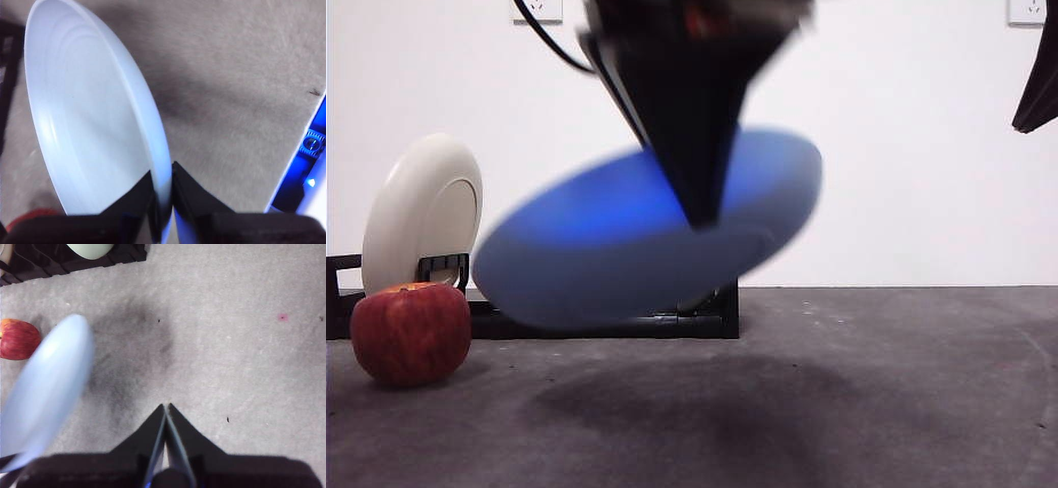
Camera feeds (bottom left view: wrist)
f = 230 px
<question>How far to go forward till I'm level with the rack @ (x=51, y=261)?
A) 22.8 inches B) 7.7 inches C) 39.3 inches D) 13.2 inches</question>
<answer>D</answer>
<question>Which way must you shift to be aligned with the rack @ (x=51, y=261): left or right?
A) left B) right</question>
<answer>A</answer>
